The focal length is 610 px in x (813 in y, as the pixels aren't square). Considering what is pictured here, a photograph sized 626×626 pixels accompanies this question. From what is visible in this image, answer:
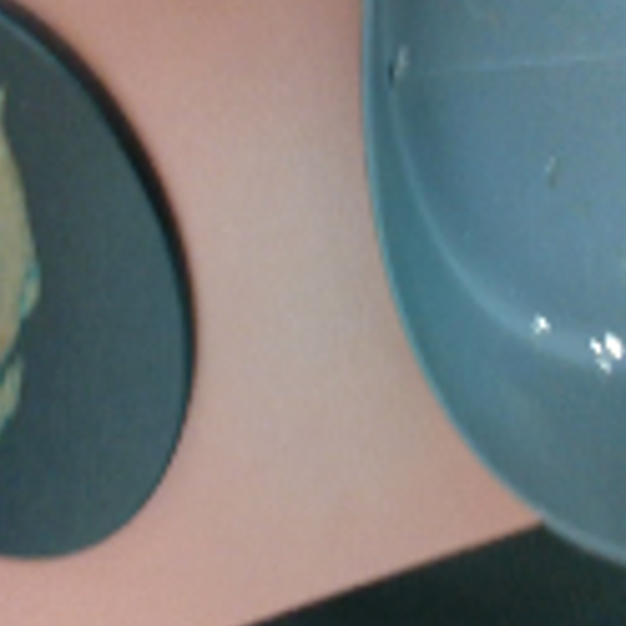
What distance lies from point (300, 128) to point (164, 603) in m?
0.112

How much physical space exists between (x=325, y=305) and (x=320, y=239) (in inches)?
0.53

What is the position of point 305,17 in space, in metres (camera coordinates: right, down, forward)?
(-0.002, -0.049, 0.139)

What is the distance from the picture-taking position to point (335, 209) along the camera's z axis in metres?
0.151

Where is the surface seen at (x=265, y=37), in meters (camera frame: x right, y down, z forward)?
(-0.011, -0.046, 0.139)

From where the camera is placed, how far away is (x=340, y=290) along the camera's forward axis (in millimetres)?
157

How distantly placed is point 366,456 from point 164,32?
0.097 m

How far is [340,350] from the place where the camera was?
0.162 m

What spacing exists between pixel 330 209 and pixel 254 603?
0.094m

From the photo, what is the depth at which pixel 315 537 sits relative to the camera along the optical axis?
0.180 meters

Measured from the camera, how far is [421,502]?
0.177 metres

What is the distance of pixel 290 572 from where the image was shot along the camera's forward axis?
0.601 ft

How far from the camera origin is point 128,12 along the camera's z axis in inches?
5.37

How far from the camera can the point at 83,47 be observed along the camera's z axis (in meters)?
0.137
